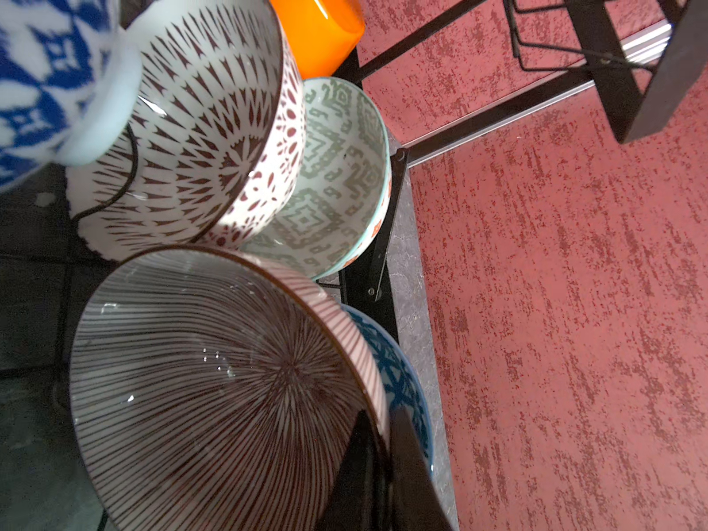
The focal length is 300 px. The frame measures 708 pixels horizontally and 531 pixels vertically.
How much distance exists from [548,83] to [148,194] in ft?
0.798

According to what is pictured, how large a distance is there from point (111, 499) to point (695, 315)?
577 millimetres

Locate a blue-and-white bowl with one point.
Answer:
(13,91)

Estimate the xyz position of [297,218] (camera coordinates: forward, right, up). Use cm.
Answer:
(22.2, -4.1, 3.2)

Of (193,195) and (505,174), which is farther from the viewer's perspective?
(505,174)

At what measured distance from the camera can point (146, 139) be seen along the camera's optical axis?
0.518 ft

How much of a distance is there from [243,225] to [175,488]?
100mm

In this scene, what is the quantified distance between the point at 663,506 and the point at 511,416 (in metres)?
0.183

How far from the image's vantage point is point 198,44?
0.475 ft

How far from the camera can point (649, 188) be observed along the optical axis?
1.306ft

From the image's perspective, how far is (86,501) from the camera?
13.0 centimetres

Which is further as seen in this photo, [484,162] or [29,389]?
[484,162]

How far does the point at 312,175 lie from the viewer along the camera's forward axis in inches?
8.73

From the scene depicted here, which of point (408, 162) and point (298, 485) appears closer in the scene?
point (298, 485)

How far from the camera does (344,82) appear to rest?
0.167 meters

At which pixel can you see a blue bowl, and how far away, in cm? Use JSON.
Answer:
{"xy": [401, 381], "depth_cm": 13.4}

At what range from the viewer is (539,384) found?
439 millimetres

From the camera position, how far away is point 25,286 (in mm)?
121

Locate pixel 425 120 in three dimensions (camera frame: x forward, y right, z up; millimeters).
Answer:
(555, 139, 261)

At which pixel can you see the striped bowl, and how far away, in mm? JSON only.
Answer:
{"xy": [214, 391], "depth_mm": 136}
